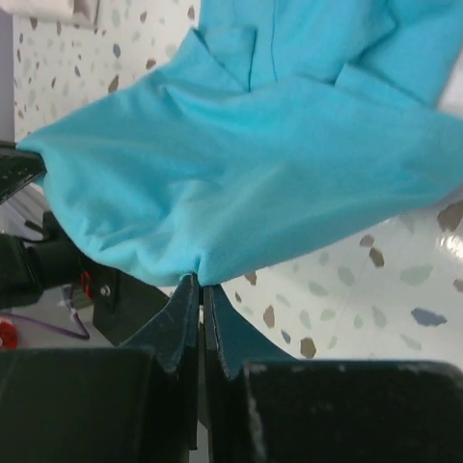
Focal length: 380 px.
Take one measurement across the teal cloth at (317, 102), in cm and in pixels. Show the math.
Real size ≈ 24.6 cm
Opposite edges: (51, 206), (461, 46)
Apparent size = √((461 − 51)² + (206 − 46)²) = 440 px
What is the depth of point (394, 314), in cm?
25.3
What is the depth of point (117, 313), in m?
0.50
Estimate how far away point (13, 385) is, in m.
0.03
